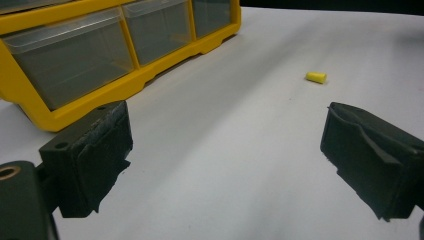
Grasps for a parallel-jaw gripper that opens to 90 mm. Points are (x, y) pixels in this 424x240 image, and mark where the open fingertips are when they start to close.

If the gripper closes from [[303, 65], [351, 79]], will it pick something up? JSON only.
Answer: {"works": false, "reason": "misses"}

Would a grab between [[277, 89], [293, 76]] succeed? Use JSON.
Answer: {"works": false, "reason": "misses"}

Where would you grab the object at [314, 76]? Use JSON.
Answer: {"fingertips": [[299, 74], [332, 84]]}

